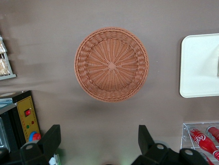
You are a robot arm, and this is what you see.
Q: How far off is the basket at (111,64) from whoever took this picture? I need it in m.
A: 0.566m
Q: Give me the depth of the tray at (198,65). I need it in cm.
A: 57.0cm
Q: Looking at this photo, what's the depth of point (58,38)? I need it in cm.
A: 55.7cm
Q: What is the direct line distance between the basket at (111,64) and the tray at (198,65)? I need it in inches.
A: 14.9in
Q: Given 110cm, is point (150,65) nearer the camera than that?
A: yes
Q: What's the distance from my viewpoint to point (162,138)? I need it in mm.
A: 646mm
